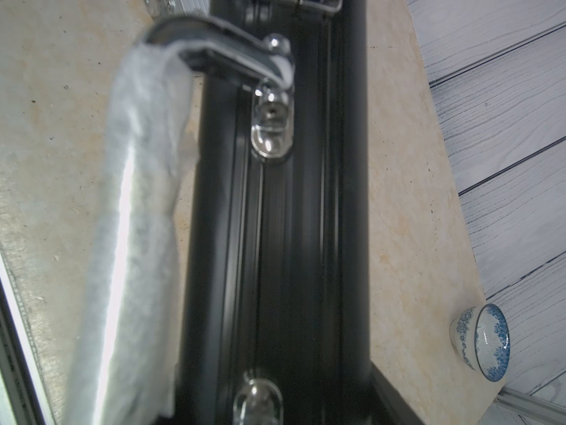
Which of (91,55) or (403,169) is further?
(403,169)

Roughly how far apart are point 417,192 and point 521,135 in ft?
0.679

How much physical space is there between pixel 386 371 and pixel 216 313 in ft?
1.269

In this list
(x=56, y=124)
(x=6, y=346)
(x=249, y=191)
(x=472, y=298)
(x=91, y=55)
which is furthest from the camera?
(x=472, y=298)

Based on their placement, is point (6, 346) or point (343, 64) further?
point (6, 346)

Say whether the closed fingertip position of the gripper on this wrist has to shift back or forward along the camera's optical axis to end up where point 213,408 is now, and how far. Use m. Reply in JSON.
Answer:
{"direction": "back", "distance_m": 0.034}

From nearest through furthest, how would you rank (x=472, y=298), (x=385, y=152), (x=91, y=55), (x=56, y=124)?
(x=56, y=124) < (x=91, y=55) < (x=385, y=152) < (x=472, y=298)

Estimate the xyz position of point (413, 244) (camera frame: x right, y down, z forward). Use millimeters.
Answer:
(226, 54, 419)

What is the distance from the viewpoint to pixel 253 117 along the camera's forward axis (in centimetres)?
7.0

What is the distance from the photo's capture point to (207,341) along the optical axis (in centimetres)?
6.0

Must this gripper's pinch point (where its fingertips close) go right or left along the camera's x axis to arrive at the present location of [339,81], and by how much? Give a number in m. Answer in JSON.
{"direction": "right", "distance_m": 0.020}

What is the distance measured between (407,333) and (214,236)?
0.422 m

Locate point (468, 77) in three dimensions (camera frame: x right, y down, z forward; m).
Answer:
(0.362, -0.244, 0.491)

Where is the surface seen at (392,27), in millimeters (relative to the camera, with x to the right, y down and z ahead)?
(208, -328, 482)

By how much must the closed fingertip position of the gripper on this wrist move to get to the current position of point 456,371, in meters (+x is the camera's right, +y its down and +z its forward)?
(0.317, 0.213, 0.333)

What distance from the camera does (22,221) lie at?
194mm

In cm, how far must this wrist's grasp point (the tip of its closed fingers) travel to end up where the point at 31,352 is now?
23.1

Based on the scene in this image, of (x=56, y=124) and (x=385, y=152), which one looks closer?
(x=56, y=124)

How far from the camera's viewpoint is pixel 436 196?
18.53 inches

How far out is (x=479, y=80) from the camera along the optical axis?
481 mm

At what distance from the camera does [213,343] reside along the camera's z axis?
0.060 metres

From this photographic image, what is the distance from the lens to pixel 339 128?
0.076 meters

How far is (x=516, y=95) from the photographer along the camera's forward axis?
17.64 inches

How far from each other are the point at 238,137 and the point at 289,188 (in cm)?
2.0

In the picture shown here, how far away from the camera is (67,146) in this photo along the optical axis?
21.6 centimetres
